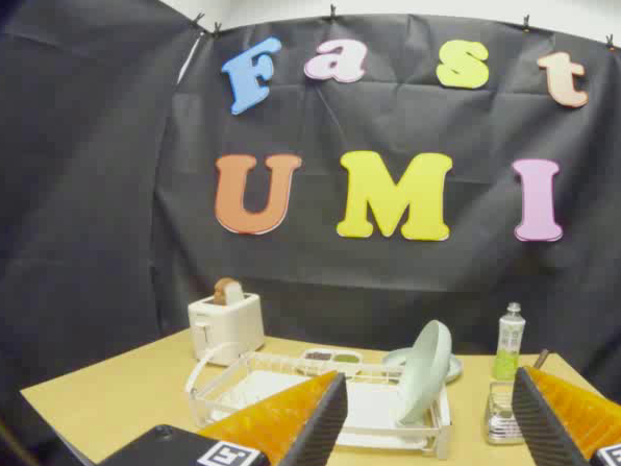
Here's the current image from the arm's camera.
Prompt: Which of the two, pixel (294, 26) or pixel (477, 350), is further from the camera?
Response: pixel (294, 26)

Prompt: How much distance separates the camera from pixel (219, 192)? (Unit: millimetres) No need to be exact. Just the number.
Response: 1200

Prompt: How far away does pixel (233, 71) sit from the point where this was shot? (Unit: millimetres) No need to be exact. Just the number.
Response: 1225

Prompt: the depth at pixel (609, 142)? (Unit: millimetres) No need to be exact. Just the number.
Response: 754

